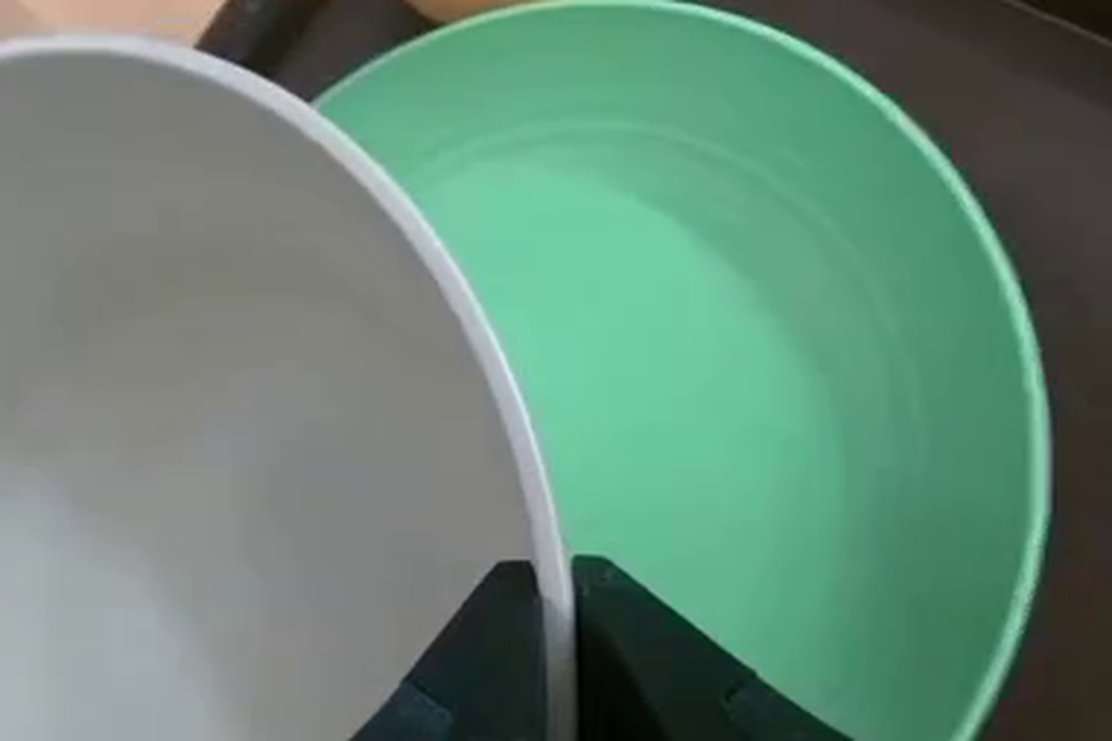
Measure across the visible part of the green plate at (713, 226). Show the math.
True span ≈ 20.3 cm
Edges: (562, 2), (974, 728)
Apparent span = √((974 - 562)² + (728 - 2)²) = 835 px
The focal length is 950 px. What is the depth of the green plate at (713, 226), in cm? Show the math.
Depth = focal length × true span / apparent span = 950 × 20.3 / 835 = 23.1 cm
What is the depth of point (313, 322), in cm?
15.6
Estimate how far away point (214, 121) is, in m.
0.13
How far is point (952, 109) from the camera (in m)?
0.24
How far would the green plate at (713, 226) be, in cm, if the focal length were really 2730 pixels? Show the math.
Depth = focal length × true span / apparent span = 2730 × 20.3 / 835 = 66.4 cm
